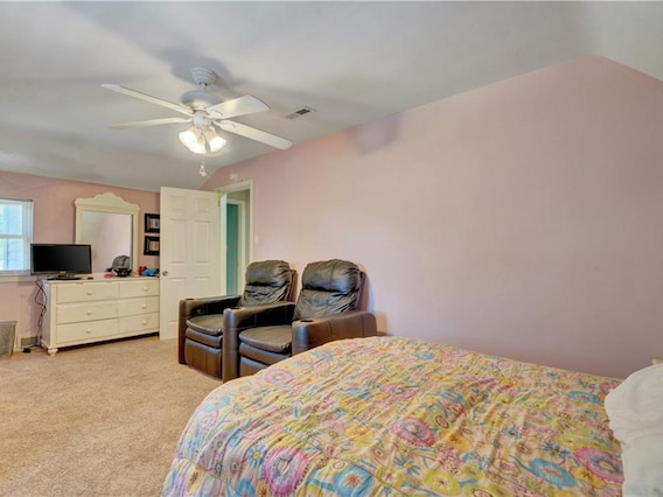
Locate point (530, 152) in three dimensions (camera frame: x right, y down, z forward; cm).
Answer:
(133, -64, 238)

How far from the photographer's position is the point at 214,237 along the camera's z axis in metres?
4.88

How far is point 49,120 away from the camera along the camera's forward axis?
302cm

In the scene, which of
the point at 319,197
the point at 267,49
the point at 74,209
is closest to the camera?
the point at 267,49

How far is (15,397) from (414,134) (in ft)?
12.6

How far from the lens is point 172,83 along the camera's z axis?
2370 mm

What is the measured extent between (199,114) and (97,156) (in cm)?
259

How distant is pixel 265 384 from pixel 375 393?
16.9 inches

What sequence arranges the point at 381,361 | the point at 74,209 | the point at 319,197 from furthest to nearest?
1. the point at 74,209
2. the point at 319,197
3. the point at 381,361

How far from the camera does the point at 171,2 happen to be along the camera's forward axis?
161 centimetres

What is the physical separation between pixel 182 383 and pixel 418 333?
2.08 m

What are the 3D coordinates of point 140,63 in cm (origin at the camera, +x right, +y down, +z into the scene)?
(-119, -115, 212)

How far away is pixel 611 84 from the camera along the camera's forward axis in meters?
2.11

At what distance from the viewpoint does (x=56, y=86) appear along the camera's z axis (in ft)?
7.86

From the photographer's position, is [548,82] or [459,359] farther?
[548,82]

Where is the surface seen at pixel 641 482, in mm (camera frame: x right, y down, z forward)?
(645, 489, 754)

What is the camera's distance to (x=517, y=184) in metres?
2.44

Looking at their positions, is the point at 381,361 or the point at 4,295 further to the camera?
the point at 4,295

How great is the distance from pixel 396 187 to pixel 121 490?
2734 millimetres

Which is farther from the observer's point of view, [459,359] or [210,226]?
[210,226]

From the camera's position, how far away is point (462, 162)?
2689 millimetres

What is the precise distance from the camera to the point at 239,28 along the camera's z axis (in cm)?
181

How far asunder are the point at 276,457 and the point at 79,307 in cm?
410
